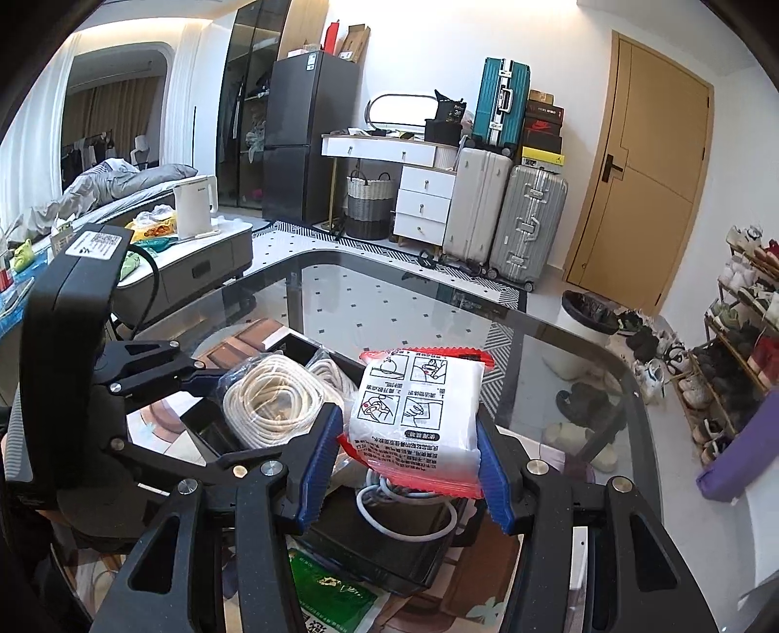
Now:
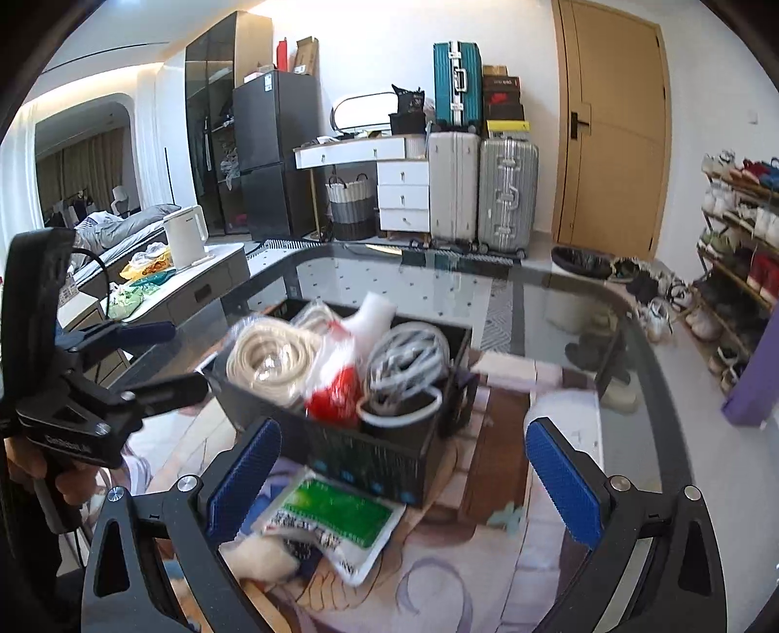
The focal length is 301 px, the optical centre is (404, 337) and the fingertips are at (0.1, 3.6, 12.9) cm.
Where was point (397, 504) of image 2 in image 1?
[382, 591]
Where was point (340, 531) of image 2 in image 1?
[323, 619]
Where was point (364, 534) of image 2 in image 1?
[347, 621]
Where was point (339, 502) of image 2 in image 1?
[324, 584]
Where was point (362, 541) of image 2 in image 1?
[345, 629]
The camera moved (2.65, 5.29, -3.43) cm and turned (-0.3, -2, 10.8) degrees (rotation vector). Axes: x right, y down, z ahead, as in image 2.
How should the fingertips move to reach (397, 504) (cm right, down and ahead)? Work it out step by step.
In image 1: (382, 591)
Lens distortion: too large to triangulate
Depth by eye ~ 17.9 cm
Right of the camera ~ -0.5 cm
Down from the camera ~ 11.2 cm
From the fingertips = (right, down, depth) - fingertips = (-0.5, 11.2, 17.9) - (0.1, 3.6, 12.9) = (-0.6, 7.6, 5.0) cm
If I closed now, would that point be between the fingertips? no
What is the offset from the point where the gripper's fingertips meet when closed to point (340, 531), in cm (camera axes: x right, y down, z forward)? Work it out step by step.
In image 1: (323, 619)
Lens distortion: too large to triangulate
Depth by eye ~ 14.8 cm
Right of the camera ~ -3.8 cm
Down from the camera ~ 11.6 cm
From the fingertips = (right, down, depth) - fingertips = (-3.8, 11.6, 14.8) - (0.1, 3.6, 12.9) = (-3.9, 8.0, 1.9) cm
If I closed now, would that point be between the fingertips? no
